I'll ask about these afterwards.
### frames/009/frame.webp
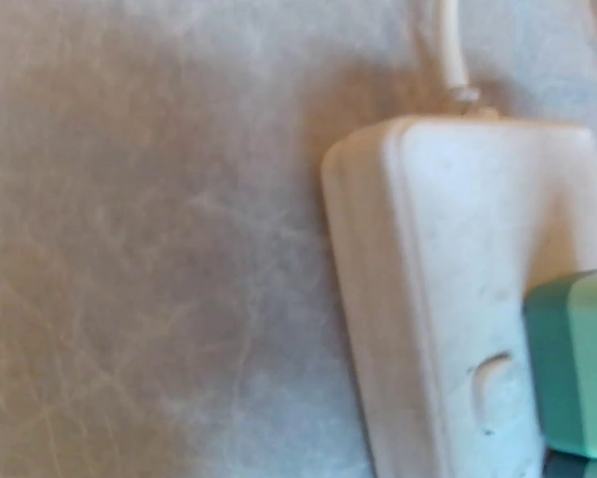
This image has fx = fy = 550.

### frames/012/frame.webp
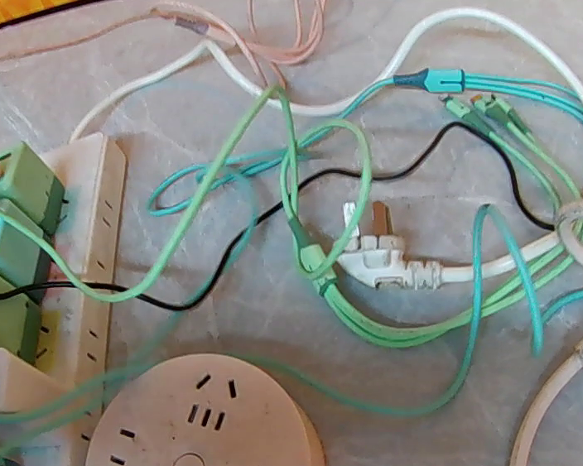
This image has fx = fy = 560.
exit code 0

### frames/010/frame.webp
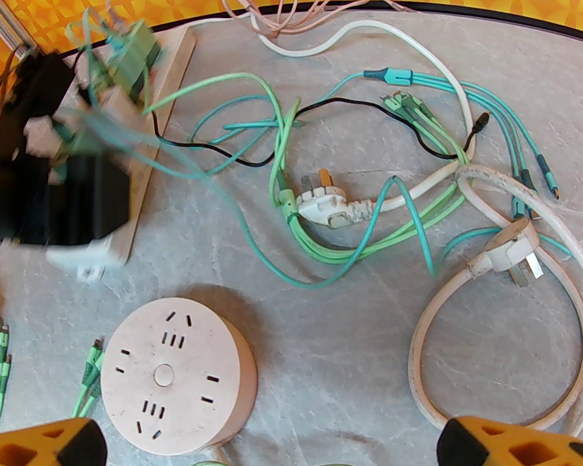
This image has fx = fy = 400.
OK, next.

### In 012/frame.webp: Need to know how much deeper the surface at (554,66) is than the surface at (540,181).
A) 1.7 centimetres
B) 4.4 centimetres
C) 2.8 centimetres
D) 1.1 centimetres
B

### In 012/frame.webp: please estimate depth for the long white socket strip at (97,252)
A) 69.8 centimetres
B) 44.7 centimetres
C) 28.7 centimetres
C

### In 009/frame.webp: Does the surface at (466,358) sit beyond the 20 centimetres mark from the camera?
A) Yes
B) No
B

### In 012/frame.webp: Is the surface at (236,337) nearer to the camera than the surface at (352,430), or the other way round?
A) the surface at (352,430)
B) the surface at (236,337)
A

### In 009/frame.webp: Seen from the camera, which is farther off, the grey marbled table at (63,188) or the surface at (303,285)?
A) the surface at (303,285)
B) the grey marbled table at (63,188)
A

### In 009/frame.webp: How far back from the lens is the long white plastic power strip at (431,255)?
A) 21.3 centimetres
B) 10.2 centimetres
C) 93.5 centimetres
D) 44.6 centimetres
B

